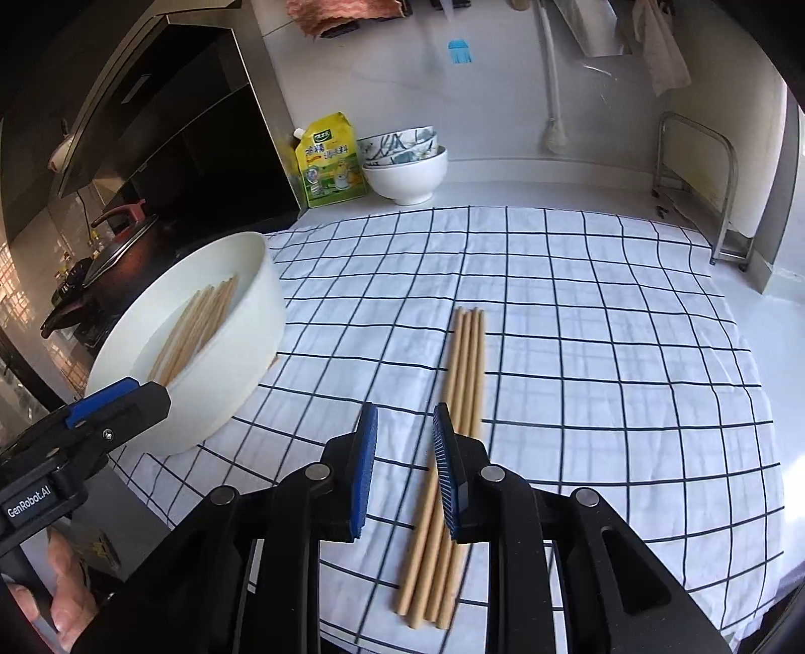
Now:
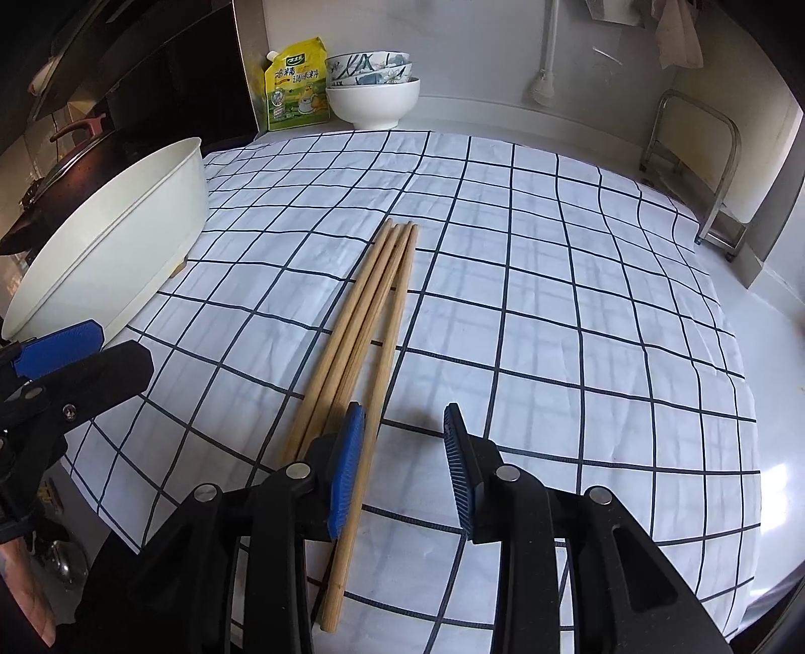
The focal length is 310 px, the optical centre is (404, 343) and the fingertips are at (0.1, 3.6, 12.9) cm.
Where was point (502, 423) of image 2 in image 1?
[571, 465]
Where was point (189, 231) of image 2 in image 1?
[277, 325]
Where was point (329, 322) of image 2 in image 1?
[432, 407]
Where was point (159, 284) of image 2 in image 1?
[259, 377]
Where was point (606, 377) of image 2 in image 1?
[642, 417]
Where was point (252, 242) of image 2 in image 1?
[340, 336]
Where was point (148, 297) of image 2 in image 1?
[251, 390]
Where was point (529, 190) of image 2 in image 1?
[564, 255]
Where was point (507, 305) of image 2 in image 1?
[564, 373]
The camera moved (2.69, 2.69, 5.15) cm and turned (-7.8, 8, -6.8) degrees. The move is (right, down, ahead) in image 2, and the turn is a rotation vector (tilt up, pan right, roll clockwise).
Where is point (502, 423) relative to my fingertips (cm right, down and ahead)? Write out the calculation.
Match in image 1: (571, 465)
Lens distortion: too large to triangulate
Estimated depth ≈ 13.1 cm
Right of the camera ≈ 4.4 cm
Down from the camera ≈ 3.6 cm
Offset = (right, down, depth) - fingertips = (4.4, 3.6, 13.1) - (0.1, 3.6, 12.9) = (4.3, 0.0, 0.2) cm
Between the fingers? maybe
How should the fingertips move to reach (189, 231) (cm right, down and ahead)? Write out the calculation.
Match in image 1: (277, 325)
Lens distortion: too large to triangulate
Estimated depth ≈ 20.0 cm
Right of the camera ≈ -17.9 cm
Down from the camera ≈ -9.3 cm
Offset = (right, down, depth) - fingertips = (-17.9, -9.3, 20.0) - (0.1, 3.6, 12.9) = (-18.0, -12.9, 7.1) cm
Between the fingers? no
